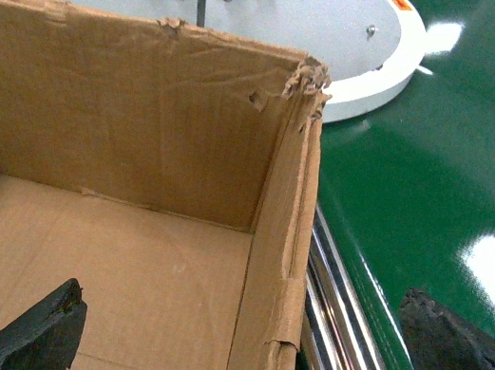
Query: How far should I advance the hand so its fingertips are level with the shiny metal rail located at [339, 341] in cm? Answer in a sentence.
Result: The approach-axis offset between the TCP and the shiny metal rail located at [339, 341] is 14.7cm.
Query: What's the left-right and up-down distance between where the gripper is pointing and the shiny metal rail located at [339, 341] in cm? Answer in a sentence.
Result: Along its own axes, the gripper should go toward the shiny metal rail located at [339, 341] by 10.1cm to the right and 19.1cm down.
